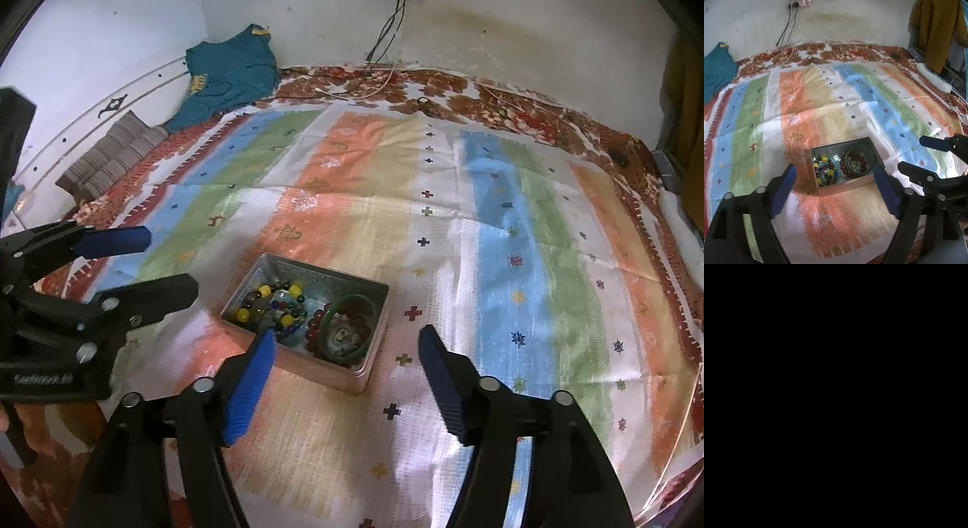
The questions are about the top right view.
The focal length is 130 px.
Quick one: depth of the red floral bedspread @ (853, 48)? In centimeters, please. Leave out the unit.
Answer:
83.4
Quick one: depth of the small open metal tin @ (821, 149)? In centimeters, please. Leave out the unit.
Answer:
26.7
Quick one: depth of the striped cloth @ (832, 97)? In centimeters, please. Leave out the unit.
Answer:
46.4
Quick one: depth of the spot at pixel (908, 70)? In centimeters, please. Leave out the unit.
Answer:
81.1
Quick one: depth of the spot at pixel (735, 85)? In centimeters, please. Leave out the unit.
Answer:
51.6
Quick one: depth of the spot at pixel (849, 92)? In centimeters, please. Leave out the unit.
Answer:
49.1
